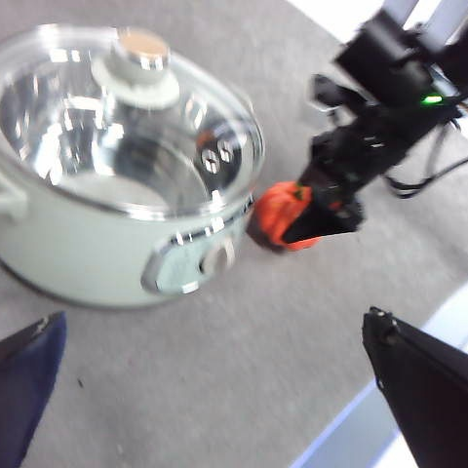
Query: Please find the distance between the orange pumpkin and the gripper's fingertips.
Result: About 362 mm
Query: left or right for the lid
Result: Left
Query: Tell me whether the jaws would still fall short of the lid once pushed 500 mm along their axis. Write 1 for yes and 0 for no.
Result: 0
